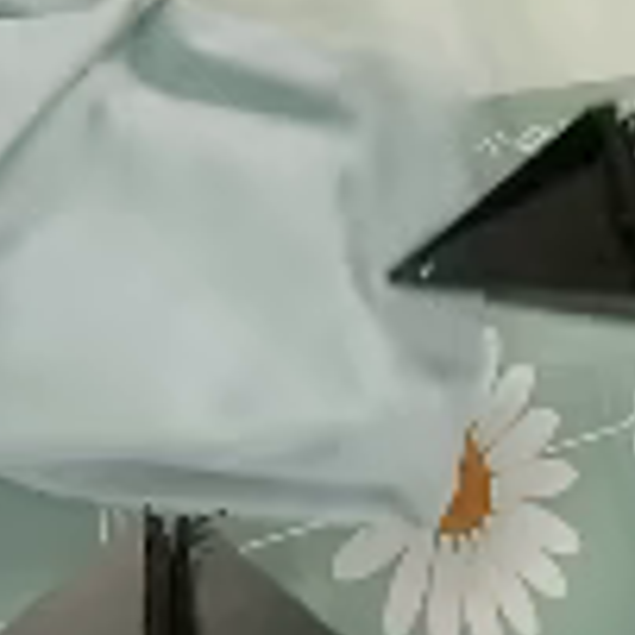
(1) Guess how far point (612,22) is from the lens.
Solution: The camera is 63.2 centimetres from point (612,22).
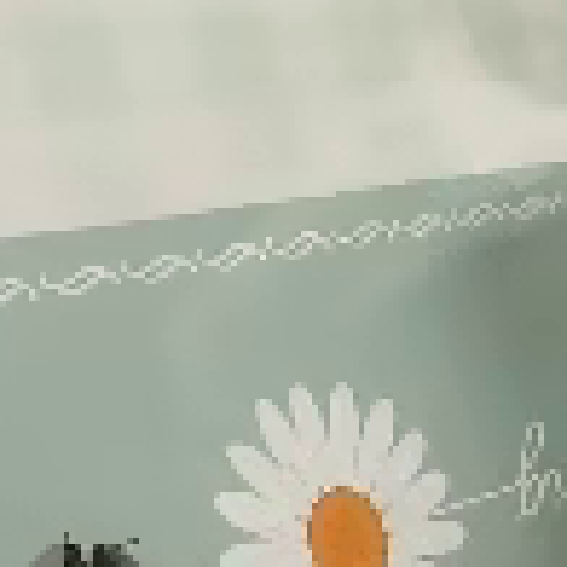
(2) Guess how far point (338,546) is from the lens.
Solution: The camera is 51.5 centimetres from point (338,546).
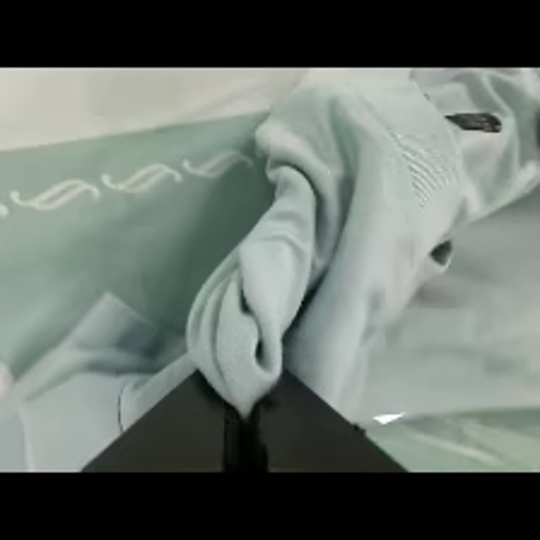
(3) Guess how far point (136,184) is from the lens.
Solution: The camera is 23.8 centimetres from point (136,184).
